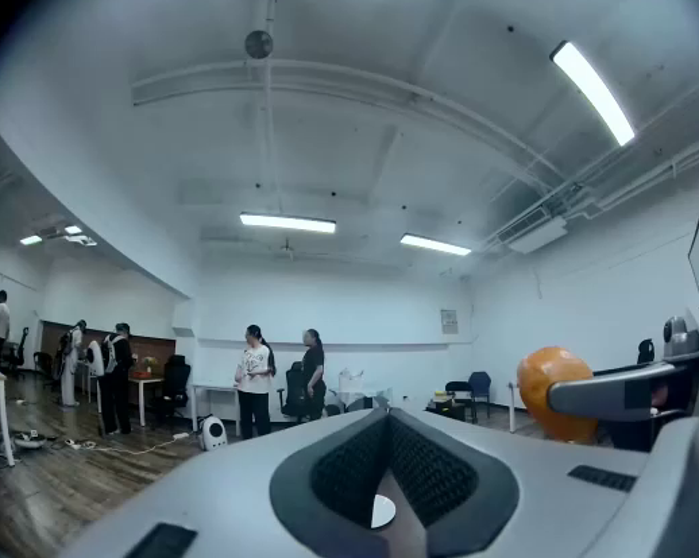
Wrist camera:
(1) Answer this for the image: pixel x=510, y=341 closer to the camera than pixel x=370, y=152?
Solution: No
(2) Could you estimate how far pixel x=459, y=198 is from the camera in m? Just the number.
Solution: 2.94
(3) What's the distance between pixel x=232, y=356 and pixel x=510, y=341 in m? Just the number.
Solution: 5.50
(4) At what distance from the camera does pixel x=506, y=402 appear in m? Just the number.
Solution: 2.94
(5) Which is the closer of the two, pixel x=232, y=356 or pixel x=239, y=434?
Solution: pixel x=239, y=434
(6) I'd like to know the distance between pixel x=370, y=152 and pixel x=506, y=402. In m, please. Just the number.
Solution: 5.10
(7) Is pixel x=389, y=272 less than 3 meters out from the lens?
Solution: No
